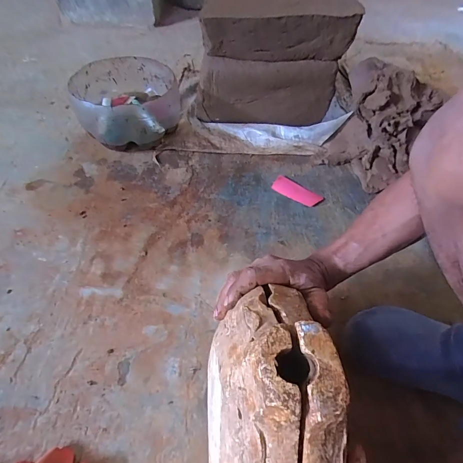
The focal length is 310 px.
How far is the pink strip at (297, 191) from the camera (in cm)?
68.6
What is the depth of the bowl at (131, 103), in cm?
76.6
